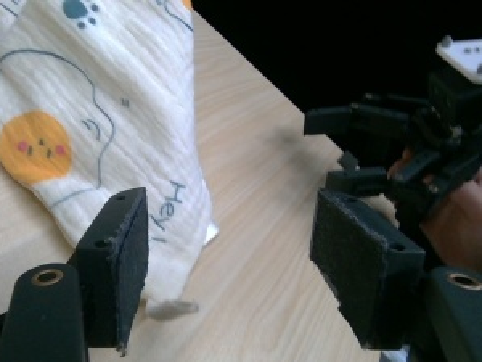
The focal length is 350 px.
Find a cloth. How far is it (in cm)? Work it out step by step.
Location: (100, 127)
Endpoints: (2, 166), (195, 143)
Apparent size = √((195 − 2)² + (166 − 143)²) = 194 px
True size ≈ 9.0 cm
Distance from the camera = focal length × true size / apparent size = 350 × 9.0 / 194 = 16.2 cm
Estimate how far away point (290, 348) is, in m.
0.189
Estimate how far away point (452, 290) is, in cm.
6.2
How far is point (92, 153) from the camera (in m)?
0.160
